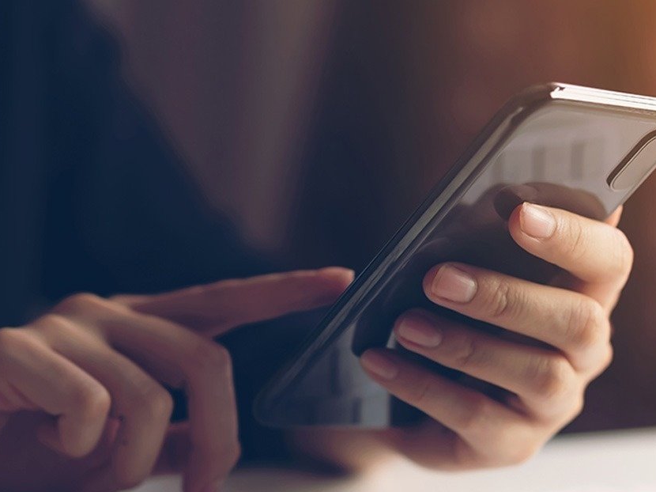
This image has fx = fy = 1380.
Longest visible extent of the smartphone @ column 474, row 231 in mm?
I'd say 142 mm.
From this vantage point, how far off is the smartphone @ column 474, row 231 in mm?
The depth is 395 mm.
